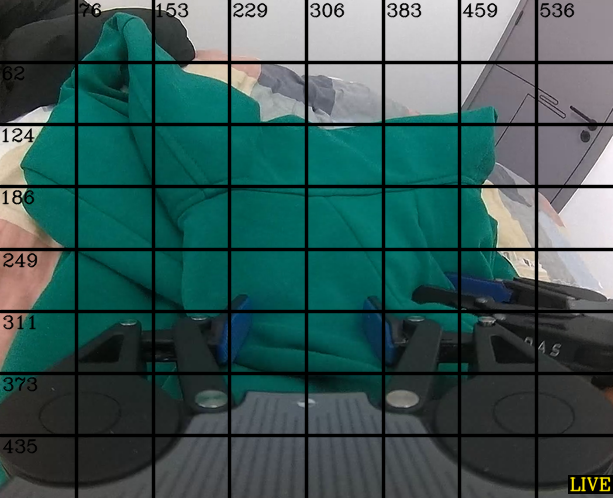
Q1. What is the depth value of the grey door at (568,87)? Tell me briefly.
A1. 110.0 centimeters.

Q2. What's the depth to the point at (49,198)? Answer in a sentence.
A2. It's about 15.0 centimeters away.

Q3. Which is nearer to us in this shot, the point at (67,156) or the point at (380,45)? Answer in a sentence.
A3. The closer one is the point at (67,156).

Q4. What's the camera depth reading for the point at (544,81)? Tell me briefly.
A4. Close to 124.6 centimeters.

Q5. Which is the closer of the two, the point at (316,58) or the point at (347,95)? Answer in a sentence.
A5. The point at (347,95) is closer.

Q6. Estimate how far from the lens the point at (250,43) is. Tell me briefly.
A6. Around 138.7 centimeters.

